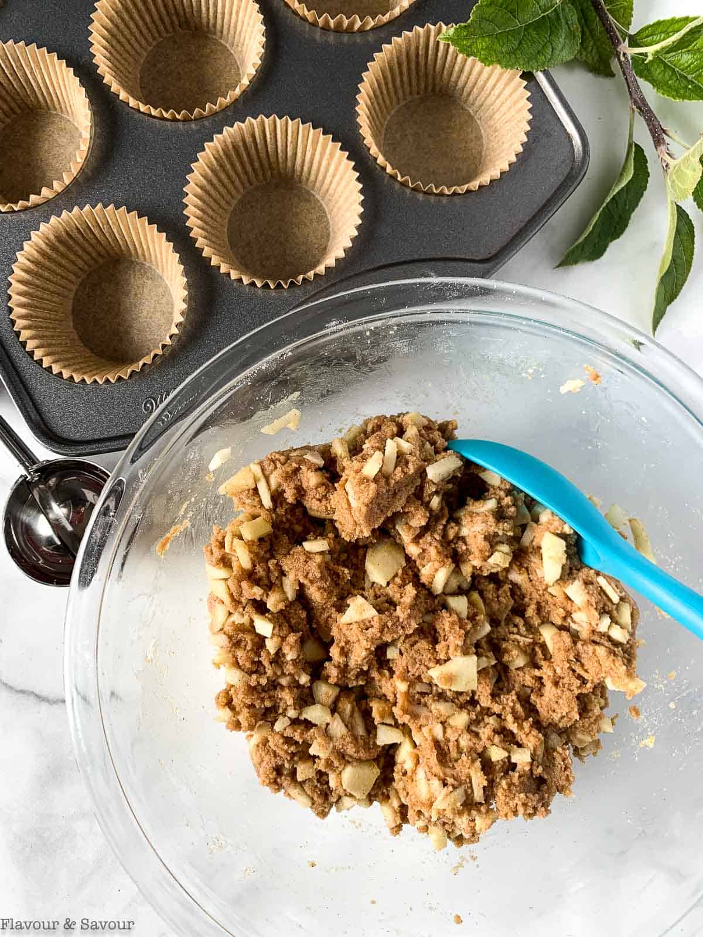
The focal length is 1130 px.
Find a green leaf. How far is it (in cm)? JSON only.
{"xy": [613, 209], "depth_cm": 45.1}
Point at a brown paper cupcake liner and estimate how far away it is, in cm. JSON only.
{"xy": [98, 294], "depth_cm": 47.7}
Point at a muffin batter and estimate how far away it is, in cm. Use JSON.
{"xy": [412, 635], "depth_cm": 37.6}
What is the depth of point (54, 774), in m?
0.460
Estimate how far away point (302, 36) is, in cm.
44.9
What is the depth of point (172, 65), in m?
0.478
